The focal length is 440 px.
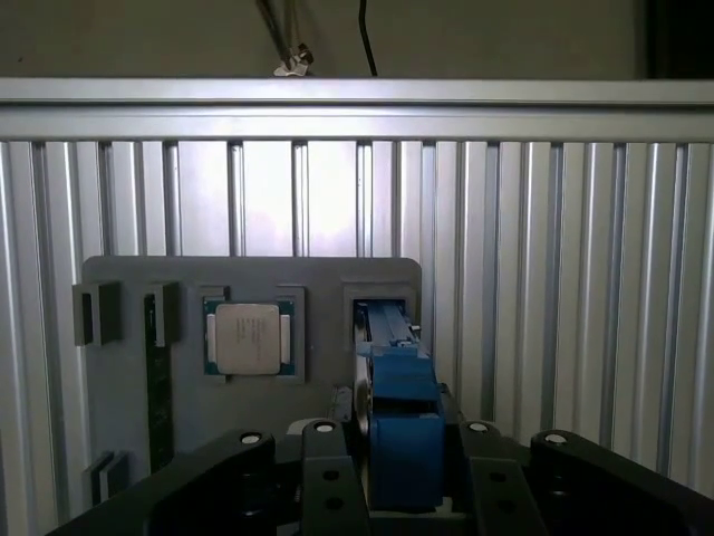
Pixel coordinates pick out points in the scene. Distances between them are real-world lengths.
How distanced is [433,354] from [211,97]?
0.208m

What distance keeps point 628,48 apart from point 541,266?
1.030 meters

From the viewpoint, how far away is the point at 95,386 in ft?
0.894

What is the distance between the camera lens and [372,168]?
27.0 centimetres

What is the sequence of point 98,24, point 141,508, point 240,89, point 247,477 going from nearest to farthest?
1. point 141,508
2. point 247,477
3. point 240,89
4. point 98,24

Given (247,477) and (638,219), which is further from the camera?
(638,219)

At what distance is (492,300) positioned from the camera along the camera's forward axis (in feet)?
0.919

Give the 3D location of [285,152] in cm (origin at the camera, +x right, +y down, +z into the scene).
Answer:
(-4.4, -7.3, 26.8)

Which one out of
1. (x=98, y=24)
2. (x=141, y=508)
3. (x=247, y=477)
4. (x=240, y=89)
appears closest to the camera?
(x=141, y=508)

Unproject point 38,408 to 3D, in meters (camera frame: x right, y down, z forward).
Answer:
(-0.205, 0.086, 0.279)

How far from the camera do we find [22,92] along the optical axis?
0.260 m

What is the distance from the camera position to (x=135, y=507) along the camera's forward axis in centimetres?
7.9

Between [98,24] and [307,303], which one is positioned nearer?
[307,303]

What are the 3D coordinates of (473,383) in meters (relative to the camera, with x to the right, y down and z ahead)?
(0.074, 0.071, 0.283)

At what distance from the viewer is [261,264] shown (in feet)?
0.873

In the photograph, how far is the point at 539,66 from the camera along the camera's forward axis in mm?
1004

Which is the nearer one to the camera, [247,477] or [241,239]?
[247,477]

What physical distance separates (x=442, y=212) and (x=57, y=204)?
236mm

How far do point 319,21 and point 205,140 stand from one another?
853 mm

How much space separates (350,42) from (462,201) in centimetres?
85.0

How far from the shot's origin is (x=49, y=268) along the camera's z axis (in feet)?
0.893

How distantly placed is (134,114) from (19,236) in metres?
0.104

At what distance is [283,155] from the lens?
0.268 metres
